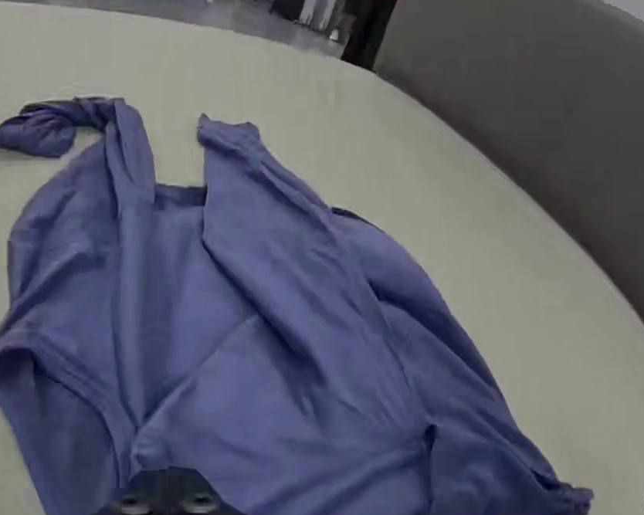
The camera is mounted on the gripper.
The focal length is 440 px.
- What's the distance to the surface at (477,265) from the camera position?
A) 27.1 cm
B) 56.9 cm
- B)
- Please report the distance between the lens and the surface at (487,465).
A) 28.5 cm
B) 17.3 cm
- A)
- farther from camera: the surface at (193,397) or the surface at (218,14)?
A) the surface at (193,397)
B) the surface at (218,14)
- B)
- Estimate, in the real 3D scene, the distance from the surface at (477,265) to the surface at (193,397).
A) 43.9 cm
B) 11.5 cm
C) 22.5 cm
D) 5.9 cm
- A)
- What's the depth of the surface at (218,360) in this frame?
A) 26.2 cm
B) 12.4 cm
- A)
- what is distance of the surface at (105,313) to the camera
A) 24.9 cm
B) 14.5 cm
- A)
- If I'm looking through this camera, how far away is the surface at (478,210)?
A) 148.0 cm
B) 74.5 cm
- B)
